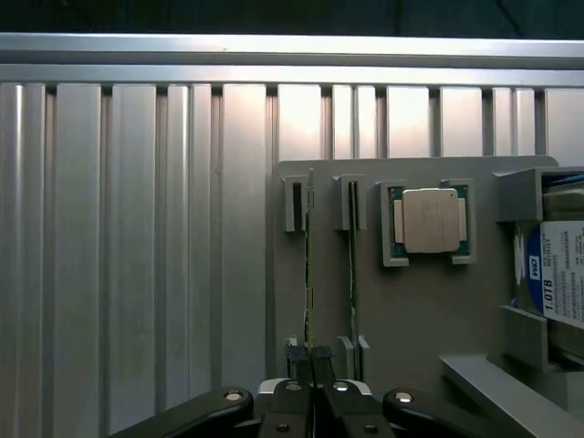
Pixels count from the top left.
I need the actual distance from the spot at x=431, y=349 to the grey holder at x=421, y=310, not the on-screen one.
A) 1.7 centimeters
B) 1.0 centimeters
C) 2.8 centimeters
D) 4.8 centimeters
C)
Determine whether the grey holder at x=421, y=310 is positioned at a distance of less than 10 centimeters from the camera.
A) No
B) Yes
A)
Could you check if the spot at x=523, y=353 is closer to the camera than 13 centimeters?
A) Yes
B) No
B)
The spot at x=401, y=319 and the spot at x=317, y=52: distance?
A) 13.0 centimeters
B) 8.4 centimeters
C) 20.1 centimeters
C)
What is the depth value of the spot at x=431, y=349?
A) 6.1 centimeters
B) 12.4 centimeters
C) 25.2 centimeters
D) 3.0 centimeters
C)
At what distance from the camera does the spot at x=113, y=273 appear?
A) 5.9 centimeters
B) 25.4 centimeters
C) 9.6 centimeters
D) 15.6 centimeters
B)
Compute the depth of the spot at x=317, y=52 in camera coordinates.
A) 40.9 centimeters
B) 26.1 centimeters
B)
